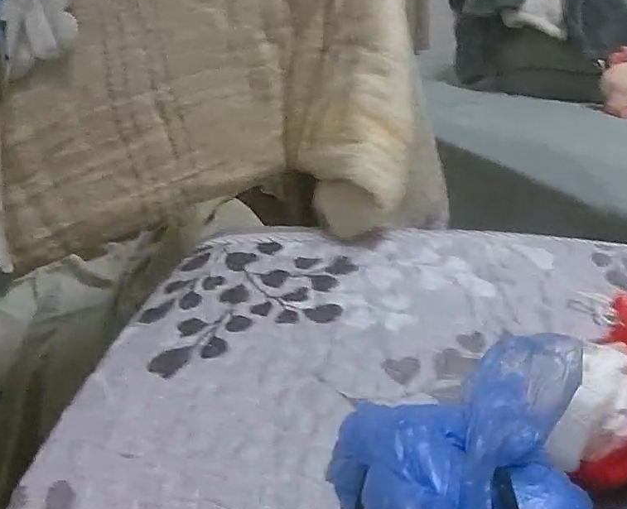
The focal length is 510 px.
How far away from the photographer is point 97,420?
0.261 metres

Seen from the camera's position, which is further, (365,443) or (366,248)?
(366,248)

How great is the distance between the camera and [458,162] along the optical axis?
0.904 metres

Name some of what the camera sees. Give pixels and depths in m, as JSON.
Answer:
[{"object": "blue plastic bag", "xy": [451, 452], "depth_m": 0.105}]

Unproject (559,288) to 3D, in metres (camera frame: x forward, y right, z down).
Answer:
(0.320, 0.168, 0.020)

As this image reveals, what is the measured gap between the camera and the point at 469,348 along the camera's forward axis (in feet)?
0.916

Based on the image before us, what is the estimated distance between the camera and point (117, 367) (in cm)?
30.2

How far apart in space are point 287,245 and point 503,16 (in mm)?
1189

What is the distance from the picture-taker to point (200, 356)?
30.1cm

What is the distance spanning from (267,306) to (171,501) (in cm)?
15.8

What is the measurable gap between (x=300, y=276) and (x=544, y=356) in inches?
9.93

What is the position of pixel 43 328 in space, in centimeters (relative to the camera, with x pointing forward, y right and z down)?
(134.4, -81.3, 17.4)

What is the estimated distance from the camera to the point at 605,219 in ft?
2.013

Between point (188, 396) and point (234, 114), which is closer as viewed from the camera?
point (188, 396)

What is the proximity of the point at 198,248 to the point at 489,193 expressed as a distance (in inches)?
22.53

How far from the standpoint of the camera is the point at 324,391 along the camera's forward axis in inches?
10.27

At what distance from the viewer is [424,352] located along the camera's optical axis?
279mm
